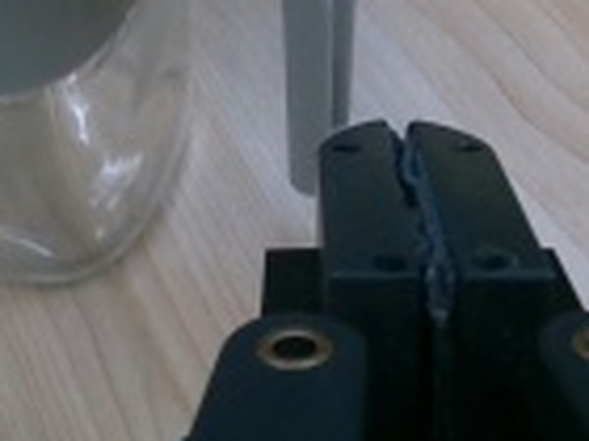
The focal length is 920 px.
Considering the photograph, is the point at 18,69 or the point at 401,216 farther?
the point at 18,69

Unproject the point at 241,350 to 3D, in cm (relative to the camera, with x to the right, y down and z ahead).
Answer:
(-0.4, 1.0, 7.3)

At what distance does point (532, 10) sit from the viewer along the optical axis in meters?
0.249

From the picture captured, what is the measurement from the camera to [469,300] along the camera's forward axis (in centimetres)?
7.9

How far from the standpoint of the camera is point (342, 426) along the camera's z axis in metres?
0.064

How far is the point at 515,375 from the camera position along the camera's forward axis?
7.9 centimetres

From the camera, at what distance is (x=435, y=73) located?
0.774 feet

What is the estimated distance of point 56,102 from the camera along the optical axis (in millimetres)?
222

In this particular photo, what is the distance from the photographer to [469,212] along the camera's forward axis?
0.292 feet

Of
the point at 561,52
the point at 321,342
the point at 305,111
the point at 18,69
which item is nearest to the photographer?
the point at 321,342

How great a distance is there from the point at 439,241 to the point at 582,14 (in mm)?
187

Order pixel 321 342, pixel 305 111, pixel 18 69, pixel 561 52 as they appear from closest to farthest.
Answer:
pixel 321 342
pixel 18 69
pixel 305 111
pixel 561 52

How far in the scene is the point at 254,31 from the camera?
23.9cm

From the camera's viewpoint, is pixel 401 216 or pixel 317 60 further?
pixel 317 60

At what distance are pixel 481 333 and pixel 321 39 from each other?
0.082m

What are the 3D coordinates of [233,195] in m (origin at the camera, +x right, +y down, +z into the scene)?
(-0.014, -0.006, 0.213)

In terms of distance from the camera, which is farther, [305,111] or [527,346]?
[305,111]

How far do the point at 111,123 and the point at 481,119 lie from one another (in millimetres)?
92

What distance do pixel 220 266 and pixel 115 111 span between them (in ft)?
0.162

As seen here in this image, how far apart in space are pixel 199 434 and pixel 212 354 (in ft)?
0.427

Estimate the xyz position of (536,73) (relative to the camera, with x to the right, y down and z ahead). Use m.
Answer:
(0.064, -0.039, 0.238)

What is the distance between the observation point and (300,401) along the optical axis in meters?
0.067

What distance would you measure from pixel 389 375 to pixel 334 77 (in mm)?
89
